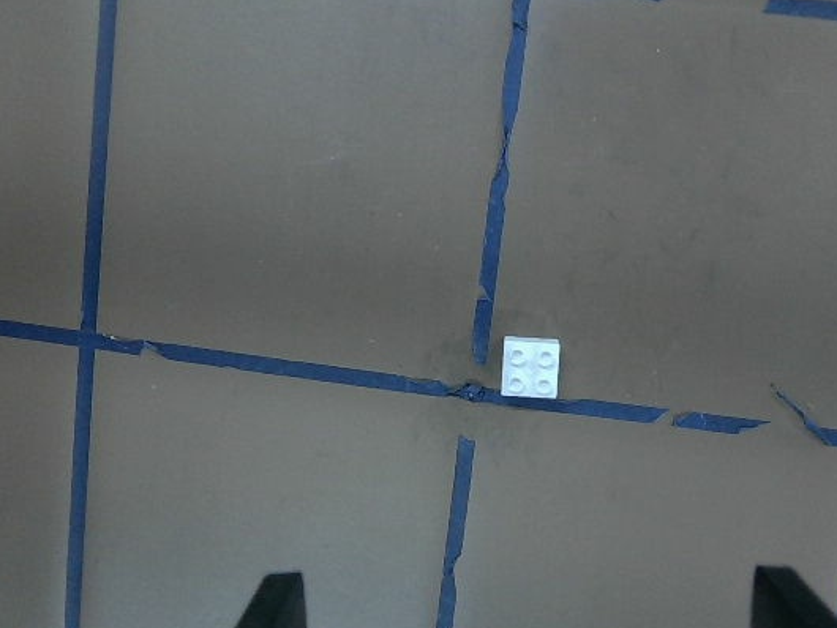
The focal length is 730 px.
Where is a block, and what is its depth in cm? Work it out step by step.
Position in the image: (528, 358)
Edges: (528, 396), (532, 337)
Size in the image = sqrt((532 - 528)**2 + (396 - 337)**2) = 59 px
Physical size ~ 3.3 cm
Distance = focal length * physical size / size in the image = 730 * 3.3 / 59 = 40.8 cm
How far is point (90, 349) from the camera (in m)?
0.452
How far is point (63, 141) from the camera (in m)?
0.438
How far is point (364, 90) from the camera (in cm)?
42.4
